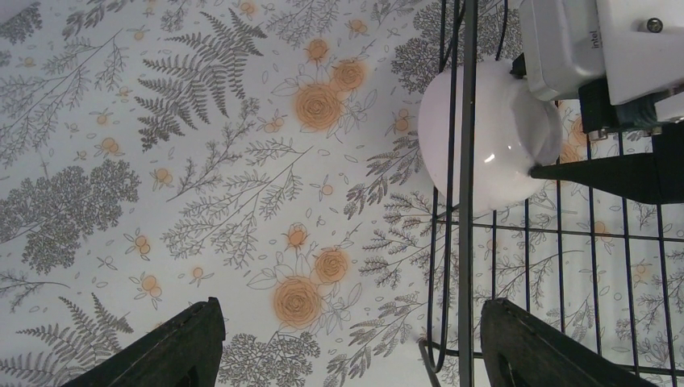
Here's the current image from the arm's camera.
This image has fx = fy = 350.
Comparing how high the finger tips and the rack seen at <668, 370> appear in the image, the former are higher.
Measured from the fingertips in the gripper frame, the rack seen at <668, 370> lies 10.1 inches to the right, 6.9 inches down and 4.9 inches forward.
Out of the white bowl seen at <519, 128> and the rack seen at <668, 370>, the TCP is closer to the white bowl.
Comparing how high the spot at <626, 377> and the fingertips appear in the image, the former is lower.
